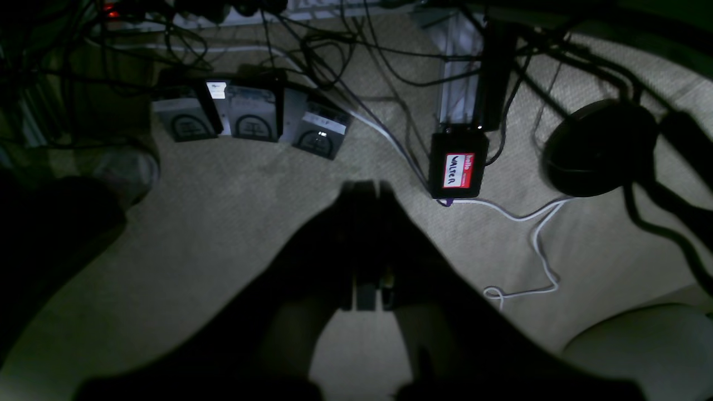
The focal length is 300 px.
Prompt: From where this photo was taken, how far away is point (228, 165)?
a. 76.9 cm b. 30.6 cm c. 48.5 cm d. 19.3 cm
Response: c

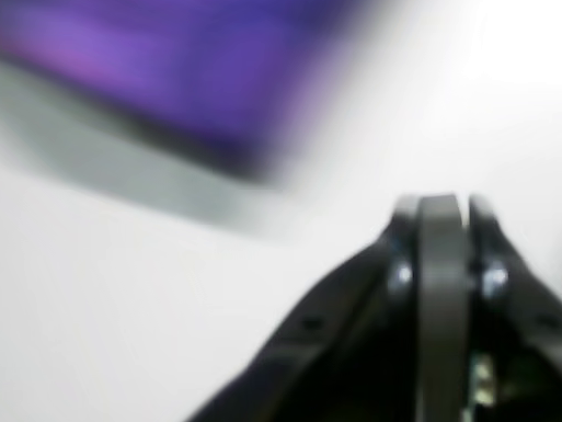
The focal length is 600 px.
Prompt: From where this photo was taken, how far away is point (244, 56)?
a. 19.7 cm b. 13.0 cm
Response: b

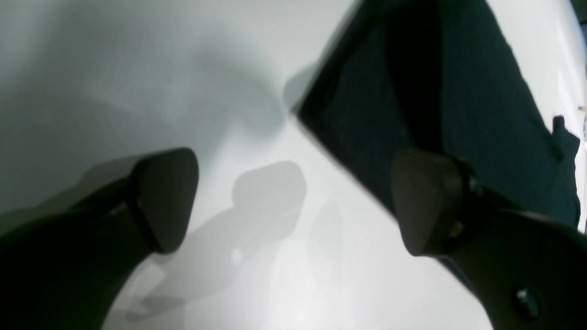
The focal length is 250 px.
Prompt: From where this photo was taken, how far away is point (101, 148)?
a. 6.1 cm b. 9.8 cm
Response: b

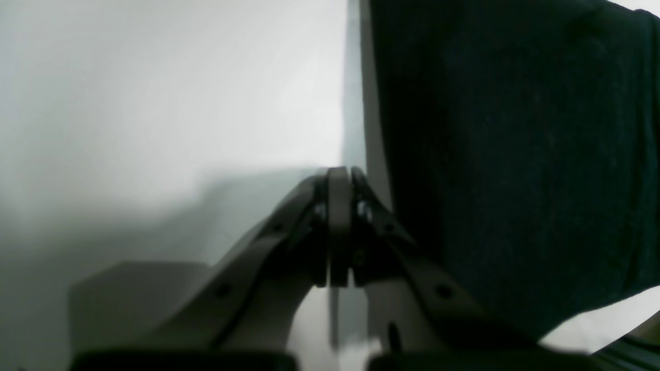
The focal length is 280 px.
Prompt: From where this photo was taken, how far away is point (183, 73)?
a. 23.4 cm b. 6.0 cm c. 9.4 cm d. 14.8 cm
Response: c

